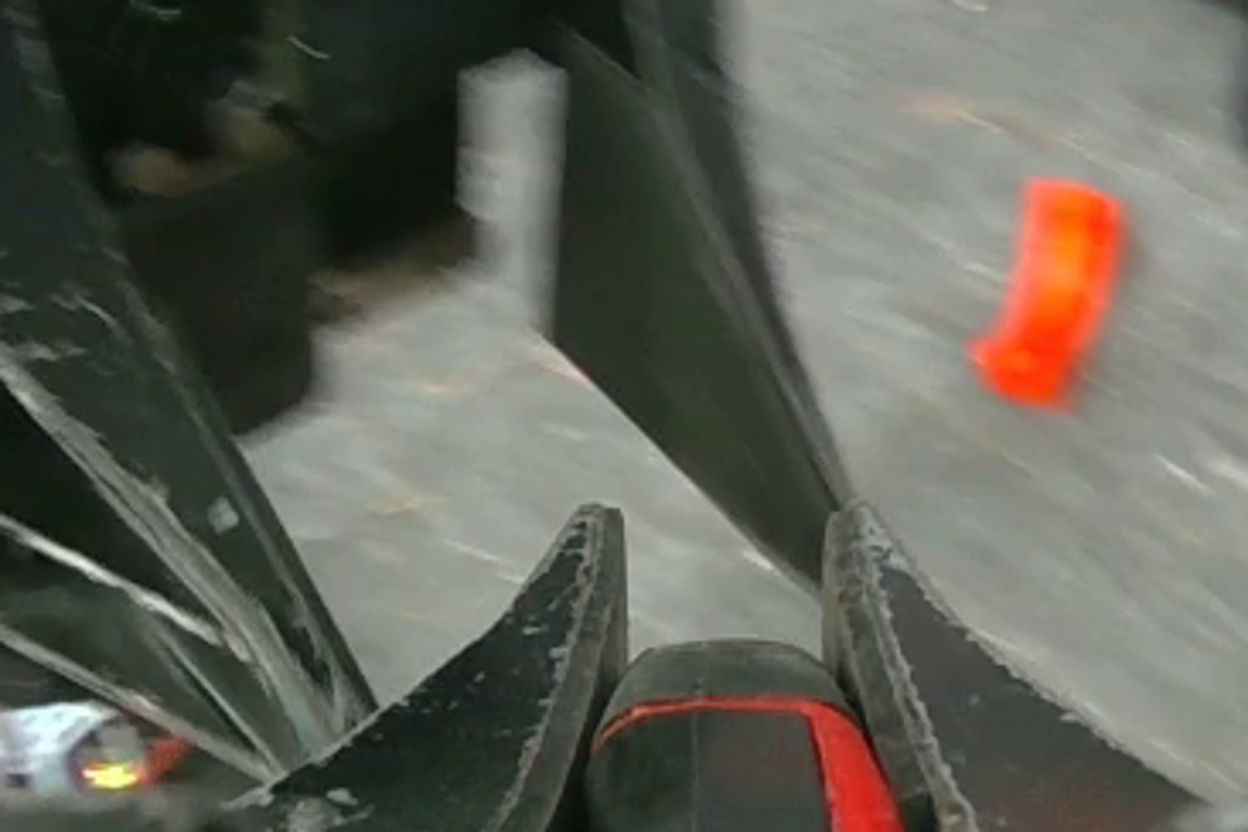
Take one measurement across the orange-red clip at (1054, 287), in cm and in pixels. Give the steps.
Actual size ~ 8.1 cm
Edge pixels: (1016, 402), (1087, 188)
Size in pixels = sqrt((1087 - 1016)**2 + (402 - 188)**2) = 225 px
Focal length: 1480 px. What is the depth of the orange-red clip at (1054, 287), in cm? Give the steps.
Depth = focal length * actual size / size in pixels = 1480 * 8.1 / 225 = 53.3 cm
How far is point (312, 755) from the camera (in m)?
0.169
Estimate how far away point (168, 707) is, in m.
0.190
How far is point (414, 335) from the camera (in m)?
0.653
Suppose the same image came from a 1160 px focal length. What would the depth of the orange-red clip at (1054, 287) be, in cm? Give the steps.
Depth = focal length * actual size / size in pixels = 1160 * 8.1 / 225 = 41.8 cm
